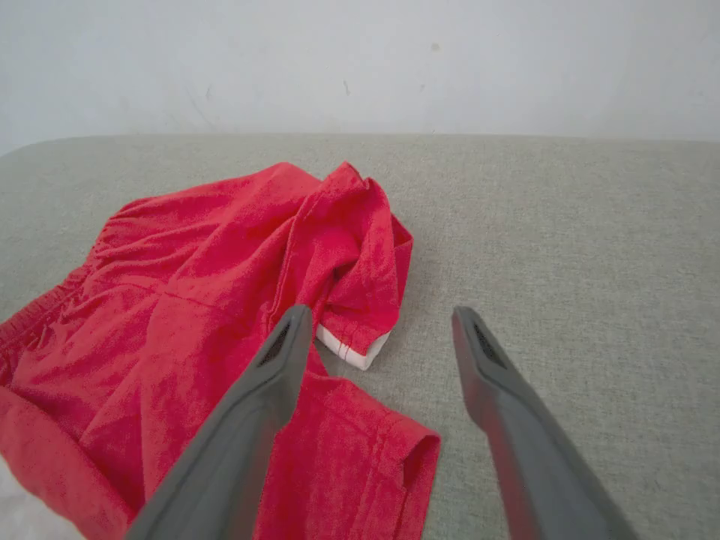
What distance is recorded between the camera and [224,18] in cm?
51.8

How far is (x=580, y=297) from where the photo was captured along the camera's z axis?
0.203 meters

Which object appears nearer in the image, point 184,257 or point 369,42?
point 184,257

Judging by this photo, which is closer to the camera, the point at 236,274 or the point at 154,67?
the point at 236,274

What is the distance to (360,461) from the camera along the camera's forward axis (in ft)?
0.503

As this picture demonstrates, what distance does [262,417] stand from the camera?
7.3cm

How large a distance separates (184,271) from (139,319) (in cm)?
4.0

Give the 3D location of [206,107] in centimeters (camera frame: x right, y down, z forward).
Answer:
(-24.9, -26.4, 63.0)

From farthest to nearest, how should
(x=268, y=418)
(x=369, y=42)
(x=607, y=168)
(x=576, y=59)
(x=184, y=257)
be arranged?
1. (x=369, y=42)
2. (x=576, y=59)
3. (x=607, y=168)
4. (x=184, y=257)
5. (x=268, y=418)

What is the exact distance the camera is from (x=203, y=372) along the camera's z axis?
17.3 centimetres

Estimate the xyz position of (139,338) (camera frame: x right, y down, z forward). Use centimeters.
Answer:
(-12.5, 3.9, 21.3)

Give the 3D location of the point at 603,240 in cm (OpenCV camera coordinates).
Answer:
(16.1, -2.0, 23.4)

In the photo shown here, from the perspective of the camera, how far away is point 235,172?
1.191 feet

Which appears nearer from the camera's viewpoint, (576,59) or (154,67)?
(576,59)

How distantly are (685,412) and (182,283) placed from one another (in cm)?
26.3

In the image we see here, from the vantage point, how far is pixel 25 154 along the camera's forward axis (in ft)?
1.718

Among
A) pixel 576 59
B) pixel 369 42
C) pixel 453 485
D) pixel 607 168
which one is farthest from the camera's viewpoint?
pixel 369 42

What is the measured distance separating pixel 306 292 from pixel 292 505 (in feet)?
0.316

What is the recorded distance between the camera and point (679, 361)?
0.554 ft

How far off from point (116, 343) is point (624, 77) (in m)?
0.567

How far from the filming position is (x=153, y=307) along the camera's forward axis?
22.2 cm

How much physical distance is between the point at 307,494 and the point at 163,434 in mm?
68

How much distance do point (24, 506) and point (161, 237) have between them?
163 mm
